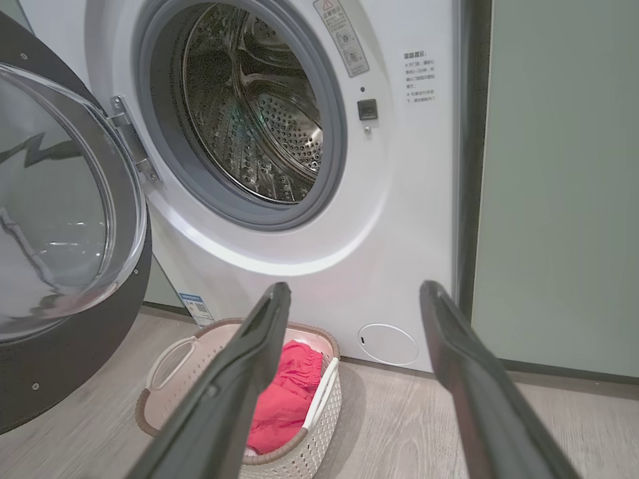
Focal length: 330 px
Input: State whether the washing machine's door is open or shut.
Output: Open
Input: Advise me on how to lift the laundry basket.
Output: Hold it by its handles
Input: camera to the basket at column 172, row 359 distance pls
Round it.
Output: ~0.59 meters.
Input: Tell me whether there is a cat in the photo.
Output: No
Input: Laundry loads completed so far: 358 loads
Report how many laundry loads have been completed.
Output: 358 loads
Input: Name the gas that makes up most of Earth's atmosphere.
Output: Nitrogen
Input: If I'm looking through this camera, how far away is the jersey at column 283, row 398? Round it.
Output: ~0.48 meters.
